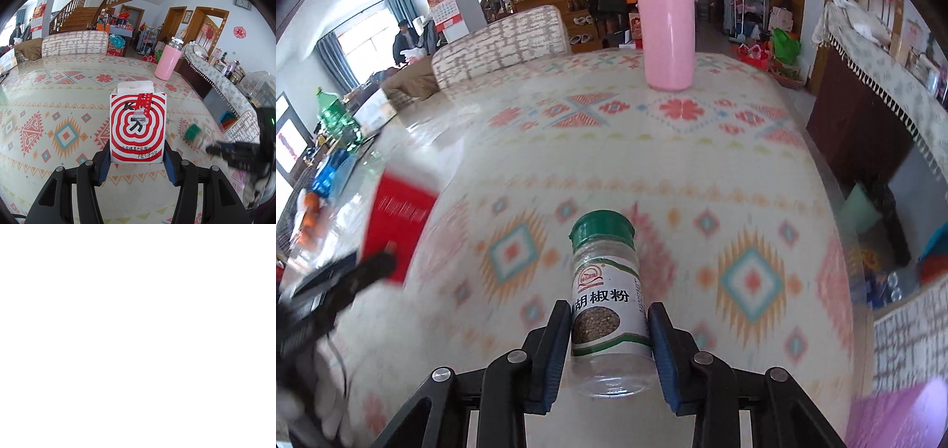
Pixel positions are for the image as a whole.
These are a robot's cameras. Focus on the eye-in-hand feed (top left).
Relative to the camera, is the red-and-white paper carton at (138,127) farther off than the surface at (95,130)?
No

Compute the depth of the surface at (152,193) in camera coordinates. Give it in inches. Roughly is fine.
Roughly 5 in from the viewpoint.

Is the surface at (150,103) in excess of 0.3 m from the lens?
No

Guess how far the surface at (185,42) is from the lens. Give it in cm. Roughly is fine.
It's about 192 cm away.

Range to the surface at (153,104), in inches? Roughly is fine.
Roughly 4 in.

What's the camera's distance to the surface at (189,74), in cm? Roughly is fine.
That's 130 cm.

